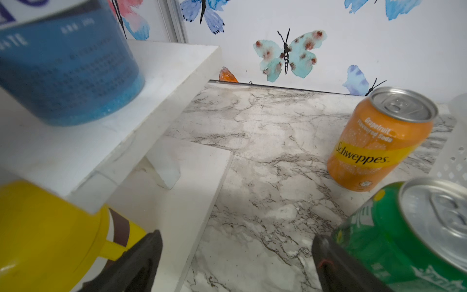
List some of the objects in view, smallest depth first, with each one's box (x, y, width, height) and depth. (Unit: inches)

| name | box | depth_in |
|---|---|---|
| blue container | [0, 0, 144, 126] | 2.9 |
| orange soda can | [327, 87, 111, 105] | 6.0 |

